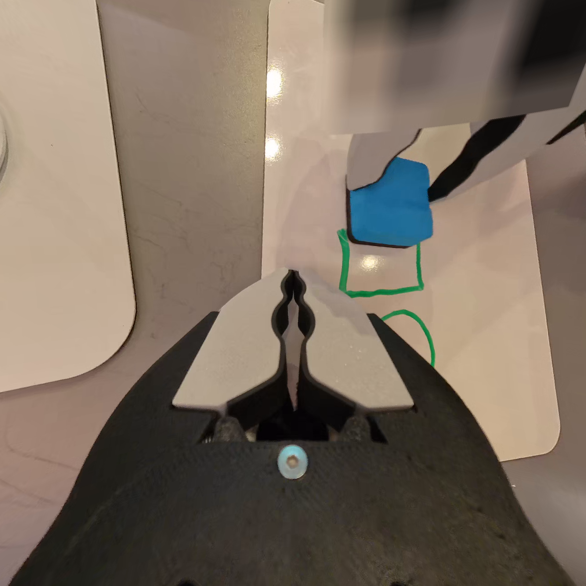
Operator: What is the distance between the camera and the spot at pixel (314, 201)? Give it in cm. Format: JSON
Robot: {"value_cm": 15.8}
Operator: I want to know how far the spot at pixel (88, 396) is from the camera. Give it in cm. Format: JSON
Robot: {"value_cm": 11.4}
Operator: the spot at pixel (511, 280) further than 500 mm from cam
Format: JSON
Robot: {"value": false}
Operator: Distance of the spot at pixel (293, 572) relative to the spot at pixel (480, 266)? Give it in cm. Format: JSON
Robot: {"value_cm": 21.5}
